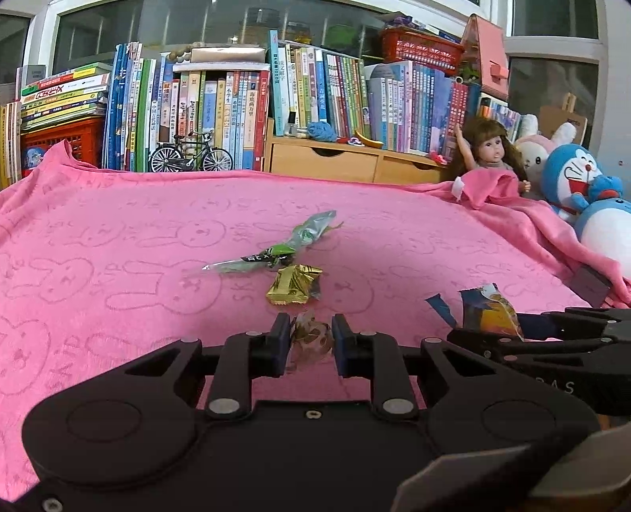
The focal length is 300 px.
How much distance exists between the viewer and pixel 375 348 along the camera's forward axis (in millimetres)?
90

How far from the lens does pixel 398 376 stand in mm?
72

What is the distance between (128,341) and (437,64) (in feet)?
2.671

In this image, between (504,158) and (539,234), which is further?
(504,158)

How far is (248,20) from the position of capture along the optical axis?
64.7cm

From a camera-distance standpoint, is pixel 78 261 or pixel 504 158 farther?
pixel 504 158

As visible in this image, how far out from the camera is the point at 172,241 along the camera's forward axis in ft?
1.011

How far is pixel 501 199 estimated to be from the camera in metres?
0.536

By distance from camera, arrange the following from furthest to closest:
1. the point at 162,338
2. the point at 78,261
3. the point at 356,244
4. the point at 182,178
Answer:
the point at 182,178 → the point at 356,244 → the point at 78,261 → the point at 162,338

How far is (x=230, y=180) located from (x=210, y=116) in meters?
0.165

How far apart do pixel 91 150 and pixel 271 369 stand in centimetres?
61.9

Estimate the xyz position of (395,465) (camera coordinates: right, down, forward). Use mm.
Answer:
(15, 38, 43)

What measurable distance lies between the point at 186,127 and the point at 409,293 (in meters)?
0.546

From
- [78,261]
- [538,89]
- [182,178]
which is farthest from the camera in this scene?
[538,89]

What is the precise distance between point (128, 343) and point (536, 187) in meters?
0.735

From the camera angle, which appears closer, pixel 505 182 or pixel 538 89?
pixel 505 182

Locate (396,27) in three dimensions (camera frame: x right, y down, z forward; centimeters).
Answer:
(20.1, -55.6, 54.5)

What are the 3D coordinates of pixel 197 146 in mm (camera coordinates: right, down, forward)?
(-250, -232, 564)

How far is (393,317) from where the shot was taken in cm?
25.1

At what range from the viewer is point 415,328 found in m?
0.238

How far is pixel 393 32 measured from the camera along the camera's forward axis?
56.0 cm

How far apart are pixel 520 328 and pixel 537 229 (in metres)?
0.356

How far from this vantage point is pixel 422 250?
37.9cm
